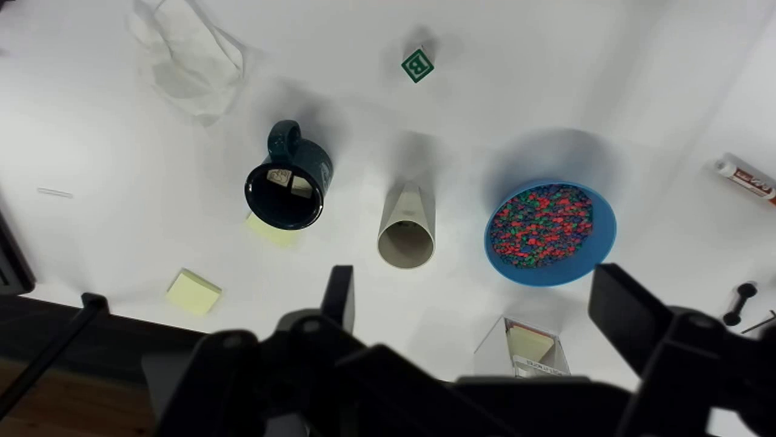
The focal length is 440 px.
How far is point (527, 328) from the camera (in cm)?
76.7
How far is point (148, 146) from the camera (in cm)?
67.6
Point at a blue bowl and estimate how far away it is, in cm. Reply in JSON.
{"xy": [572, 267], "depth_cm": 64.7}
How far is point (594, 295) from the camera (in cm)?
15.9
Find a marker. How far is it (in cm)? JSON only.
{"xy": [739, 175], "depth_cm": 58.6}
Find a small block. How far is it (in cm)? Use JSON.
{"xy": [192, 293], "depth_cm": 82.0}
